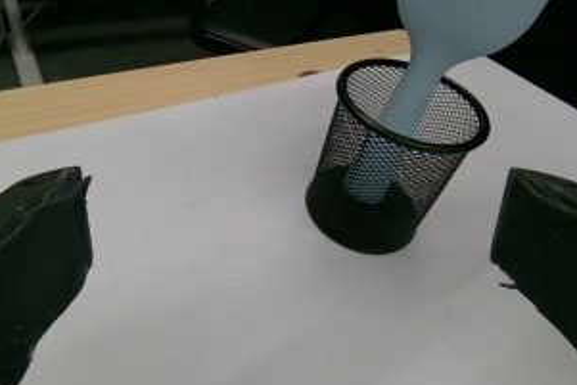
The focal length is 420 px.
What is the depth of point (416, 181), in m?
0.234
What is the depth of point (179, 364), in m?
0.209
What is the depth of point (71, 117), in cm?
36.2
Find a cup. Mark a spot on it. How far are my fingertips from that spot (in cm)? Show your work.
Where the fingertips would meet: at (301, 189), depth: about 11.2 cm
Cup: at (384, 171), depth: about 23.2 cm
Forward = object depth - fingertip depth = 23.2 - 11.2 = 12.0 cm
Right of the fingertips: about 5.7 cm
Down from the fingertips: about -0.8 cm
Distance = sqrt(forward^2 + right^2 + down^2) = sqrt(12.0^2 + 5.7^2 + (-0.8)^2) = 13.3 cm
